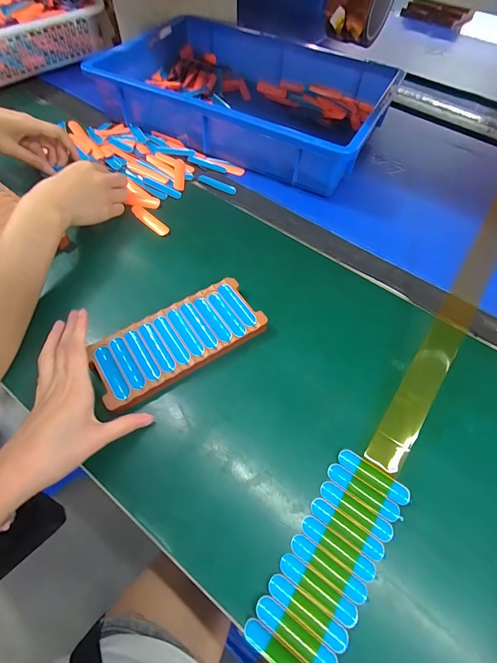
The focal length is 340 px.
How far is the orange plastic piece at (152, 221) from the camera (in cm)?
44.7
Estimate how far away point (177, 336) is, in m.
0.339
